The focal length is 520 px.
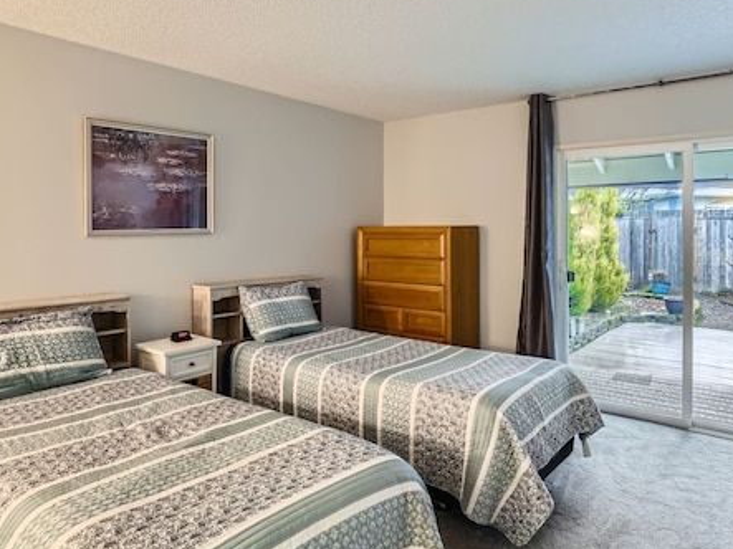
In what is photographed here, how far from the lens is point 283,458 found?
5.78 ft

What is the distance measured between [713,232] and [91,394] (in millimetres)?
3863

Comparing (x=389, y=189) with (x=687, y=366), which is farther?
(x=389, y=189)

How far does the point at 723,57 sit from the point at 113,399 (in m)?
3.74

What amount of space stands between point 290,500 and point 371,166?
12.2 ft

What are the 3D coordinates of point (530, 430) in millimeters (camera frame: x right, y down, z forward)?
(757, 716, 2431)

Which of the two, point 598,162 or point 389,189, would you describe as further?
point 389,189

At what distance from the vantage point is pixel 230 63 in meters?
3.23

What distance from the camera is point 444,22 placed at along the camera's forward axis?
8.28 ft

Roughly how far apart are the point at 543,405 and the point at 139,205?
258cm

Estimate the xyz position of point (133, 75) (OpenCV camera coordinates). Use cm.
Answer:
(-140, -121, 316)

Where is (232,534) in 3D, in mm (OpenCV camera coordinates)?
(-330, 642, 1345)

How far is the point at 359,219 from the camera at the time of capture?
4751 mm

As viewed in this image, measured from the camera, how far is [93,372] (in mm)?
2617

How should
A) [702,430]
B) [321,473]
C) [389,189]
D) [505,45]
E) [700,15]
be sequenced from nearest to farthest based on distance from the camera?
[321,473] < [700,15] < [505,45] < [702,430] < [389,189]

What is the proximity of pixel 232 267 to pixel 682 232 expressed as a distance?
3.17 meters

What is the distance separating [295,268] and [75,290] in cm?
162

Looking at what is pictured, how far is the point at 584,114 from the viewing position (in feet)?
12.5

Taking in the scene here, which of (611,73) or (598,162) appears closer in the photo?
(611,73)

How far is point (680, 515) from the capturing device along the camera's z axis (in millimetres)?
2533

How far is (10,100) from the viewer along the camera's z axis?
2705 mm

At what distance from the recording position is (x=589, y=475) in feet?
9.64

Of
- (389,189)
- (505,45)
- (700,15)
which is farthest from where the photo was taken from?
(389,189)
